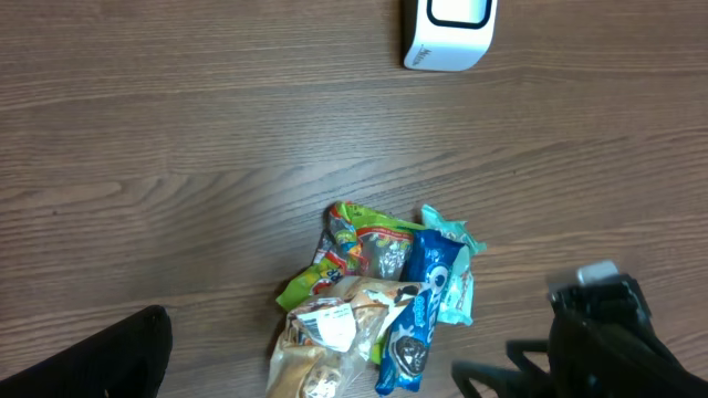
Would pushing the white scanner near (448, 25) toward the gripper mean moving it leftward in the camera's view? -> yes
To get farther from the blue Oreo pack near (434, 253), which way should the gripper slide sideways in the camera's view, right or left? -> left
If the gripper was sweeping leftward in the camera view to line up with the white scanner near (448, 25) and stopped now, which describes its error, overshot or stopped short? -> overshot
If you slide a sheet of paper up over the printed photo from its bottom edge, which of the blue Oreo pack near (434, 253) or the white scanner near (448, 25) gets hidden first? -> the blue Oreo pack
